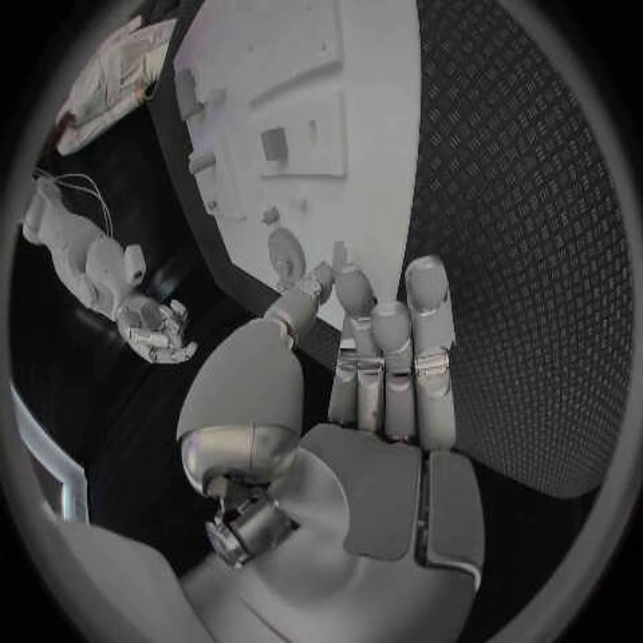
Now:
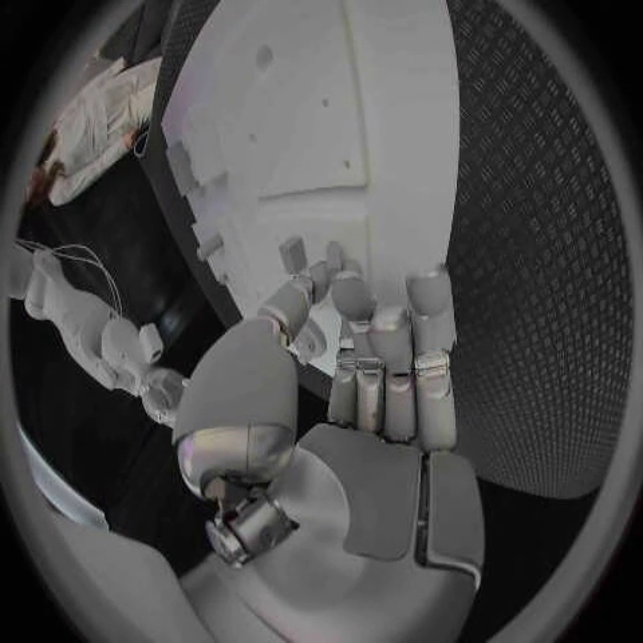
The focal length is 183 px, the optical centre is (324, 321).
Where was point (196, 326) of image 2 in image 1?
[188, 286]
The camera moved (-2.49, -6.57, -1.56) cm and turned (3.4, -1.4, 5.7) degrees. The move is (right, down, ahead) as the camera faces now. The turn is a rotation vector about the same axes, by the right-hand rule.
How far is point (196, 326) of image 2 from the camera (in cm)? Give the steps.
Match in image 1: (188, 286)
Lens distortion: too large to triangulate
Depth by eye ≈ 107.1 cm
